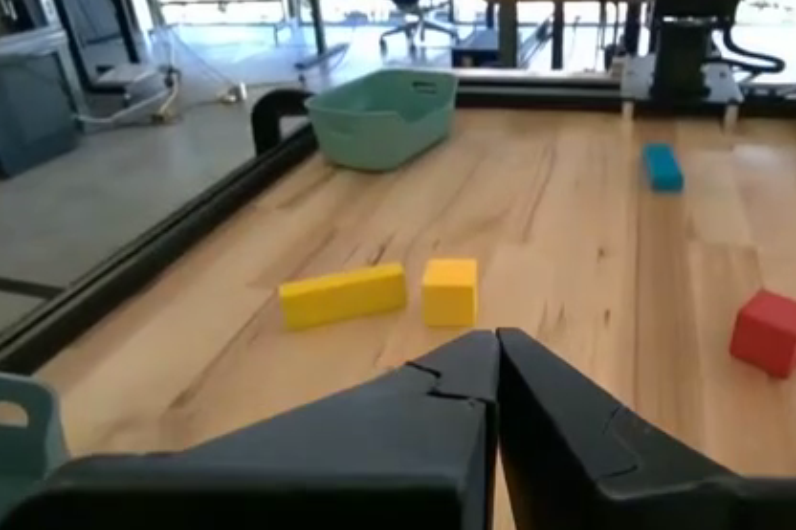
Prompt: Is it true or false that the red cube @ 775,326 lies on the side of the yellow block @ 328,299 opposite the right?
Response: false

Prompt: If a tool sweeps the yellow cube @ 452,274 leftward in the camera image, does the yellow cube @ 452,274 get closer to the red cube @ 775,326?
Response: no

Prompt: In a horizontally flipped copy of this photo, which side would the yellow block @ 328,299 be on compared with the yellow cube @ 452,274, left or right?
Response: right

